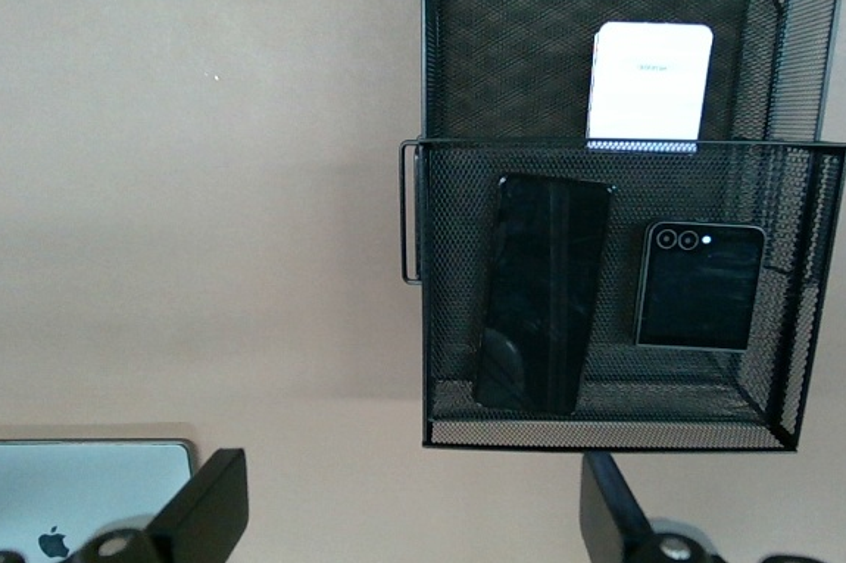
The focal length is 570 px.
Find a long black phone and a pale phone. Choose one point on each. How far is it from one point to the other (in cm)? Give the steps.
Long black phone: pixel (542, 290), depth ≈ 36.2 cm
Pale phone: pixel (648, 84), depth ≈ 37.8 cm
Offset across the image ≈ 15.5 cm
Depth offset = 37.8 - 36.2 = 1.6 cm
Total distance = √(offset across the image² + depth offset²) = √(15.5² + 1.6²) = 15.6 cm
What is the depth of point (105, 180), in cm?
49.0
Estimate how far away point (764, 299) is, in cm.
40.4
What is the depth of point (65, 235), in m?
0.503
